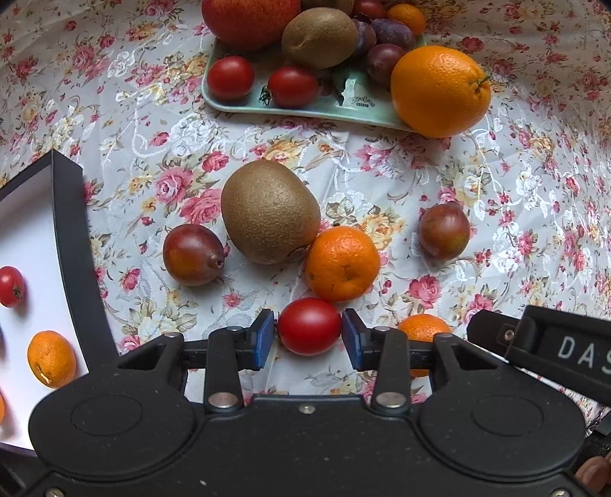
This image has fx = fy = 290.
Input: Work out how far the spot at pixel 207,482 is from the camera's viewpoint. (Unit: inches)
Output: Somewhere near 1.4 in.
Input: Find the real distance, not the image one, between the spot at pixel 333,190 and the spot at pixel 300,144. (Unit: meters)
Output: I get 0.038 m.
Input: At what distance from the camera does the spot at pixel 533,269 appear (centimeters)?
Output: About 19.0 cm from the camera.
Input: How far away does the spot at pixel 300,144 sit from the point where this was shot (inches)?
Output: Depth: 7.1 in.
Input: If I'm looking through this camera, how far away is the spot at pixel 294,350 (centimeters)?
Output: The depth is 14.3 cm.
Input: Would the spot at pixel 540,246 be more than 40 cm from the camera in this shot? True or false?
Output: False.
